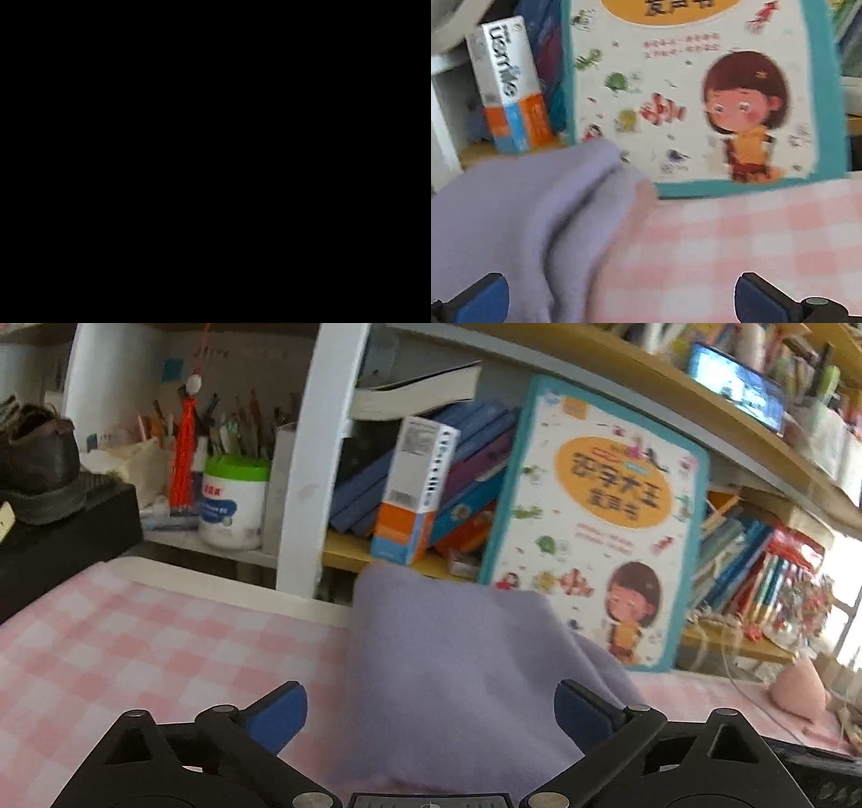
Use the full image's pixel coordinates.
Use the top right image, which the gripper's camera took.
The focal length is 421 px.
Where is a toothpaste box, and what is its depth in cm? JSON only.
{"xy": [510, 86], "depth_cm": 42.1}
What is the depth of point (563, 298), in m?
0.17
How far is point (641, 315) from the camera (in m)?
0.23
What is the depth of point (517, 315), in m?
0.16
